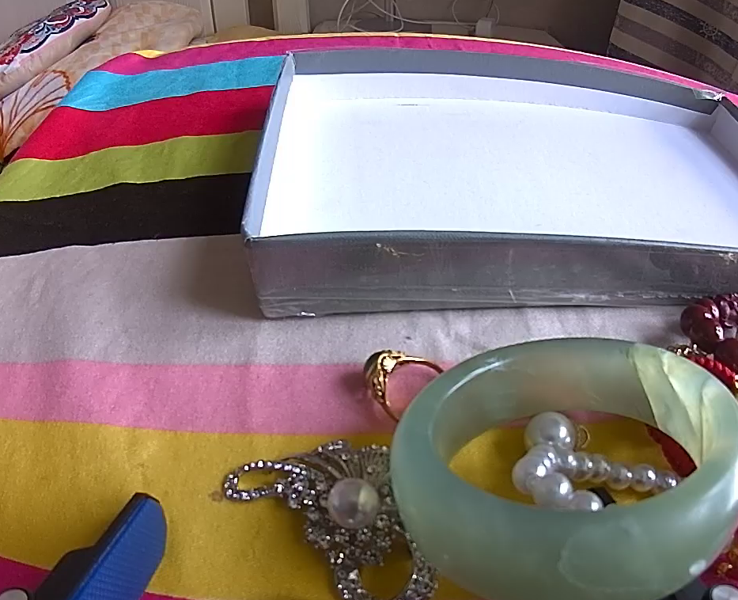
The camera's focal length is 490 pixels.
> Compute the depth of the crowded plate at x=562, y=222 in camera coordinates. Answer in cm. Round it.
no crowded plate in view
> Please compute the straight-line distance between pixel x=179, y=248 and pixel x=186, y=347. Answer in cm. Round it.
5
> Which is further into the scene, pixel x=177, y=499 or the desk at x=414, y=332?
desk not visible
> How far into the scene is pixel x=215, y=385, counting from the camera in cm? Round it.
13
